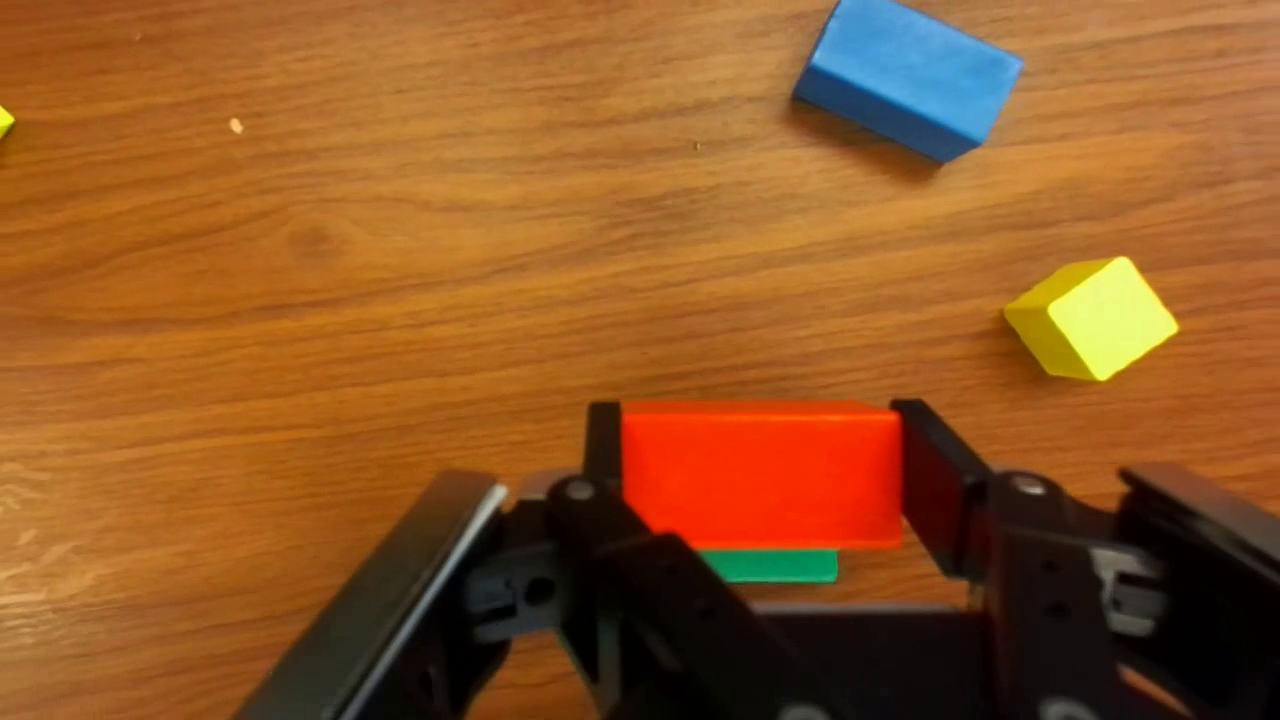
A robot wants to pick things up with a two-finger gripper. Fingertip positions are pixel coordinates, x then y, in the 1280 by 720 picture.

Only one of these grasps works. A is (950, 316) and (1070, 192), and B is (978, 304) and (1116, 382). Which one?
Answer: B

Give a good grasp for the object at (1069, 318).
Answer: [[993, 264], [1148, 366]]

